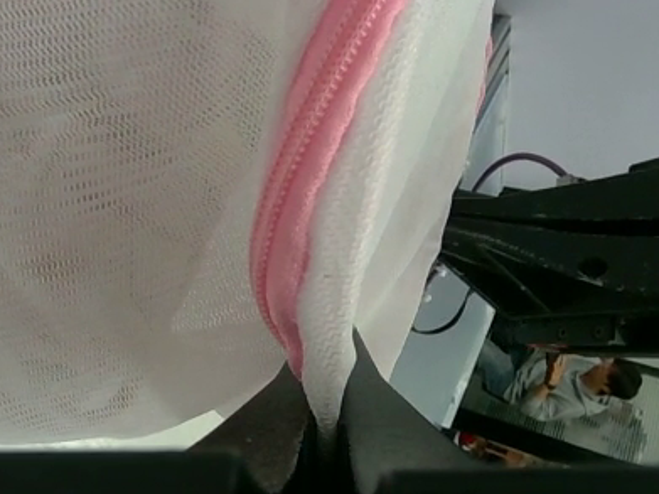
viewer distance to the spot at pixel x=523, y=157	898 mm
3D distance between the spot at pixel x=371, y=459 and the spot at pixel x=329, y=4	65 mm
spatial distance the spot at pixel x=476, y=235 to the spot at pixel x=359, y=130	157 mm
camera range to the spot at pixel x=359, y=130	100 mm
distant one of the spot at pixel x=557, y=346, the spot at pixel x=329, y=4	The spot at pixel x=557, y=346
greater camera distance (the spot at pixel x=476, y=235, the spot at pixel x=371, y=459)	The spot at pixel x=476, y=235
